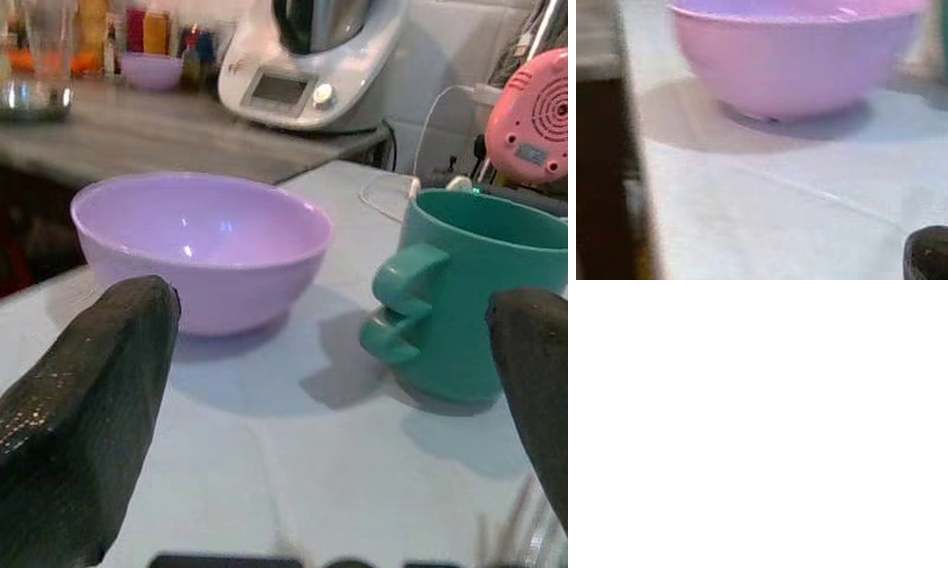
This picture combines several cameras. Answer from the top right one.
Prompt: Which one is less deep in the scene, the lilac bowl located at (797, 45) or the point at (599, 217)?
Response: The lilac bowl located at (797, 45) sits closer.

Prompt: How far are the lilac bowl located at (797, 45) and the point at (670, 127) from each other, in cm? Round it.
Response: Estimated: 9 cm.

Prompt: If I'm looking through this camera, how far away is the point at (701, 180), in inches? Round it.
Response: 10 in from the camera.

